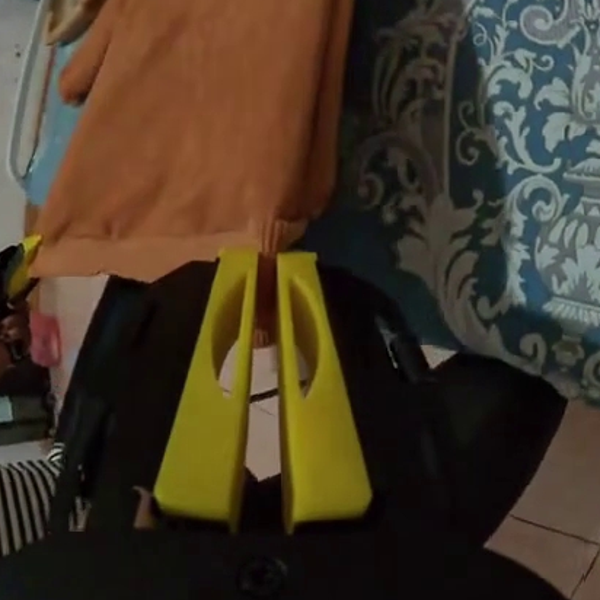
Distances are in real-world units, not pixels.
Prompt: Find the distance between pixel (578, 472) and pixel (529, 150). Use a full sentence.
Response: Taking depth into account, pixel (578, 472) and pixel (529, 150) are 84.3 cm apart.

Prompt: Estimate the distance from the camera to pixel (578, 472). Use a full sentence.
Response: The photo places pixel (578, 472) at a depth of 78.5 cm.

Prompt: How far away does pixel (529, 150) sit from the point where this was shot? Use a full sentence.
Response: Pixel (529, 150) appears at a camera distance of 29.4 cm.

